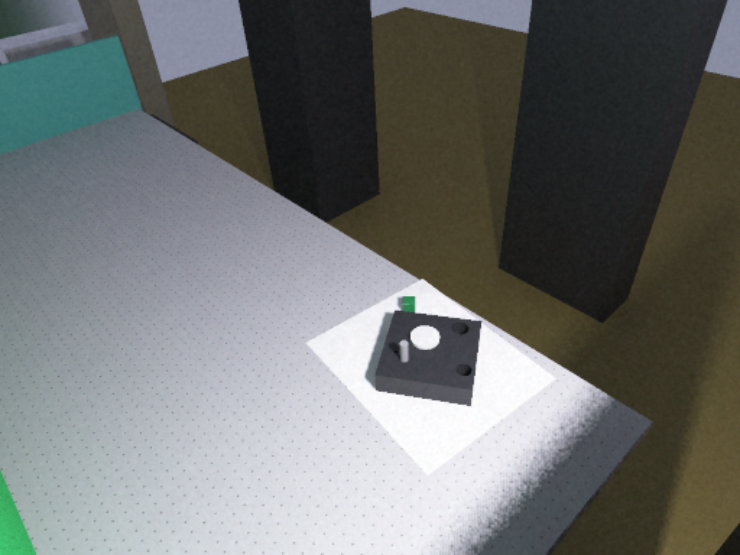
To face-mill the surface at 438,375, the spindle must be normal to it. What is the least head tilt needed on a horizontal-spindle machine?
about 90 degrees
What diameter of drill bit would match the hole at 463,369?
about 2.7 centimeters
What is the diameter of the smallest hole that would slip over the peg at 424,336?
about 5.4 centimeters
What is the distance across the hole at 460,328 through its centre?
about 3.2 centimeters
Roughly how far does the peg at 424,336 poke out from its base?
about 0.7 centimeters
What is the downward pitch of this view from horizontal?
about 40 degrees
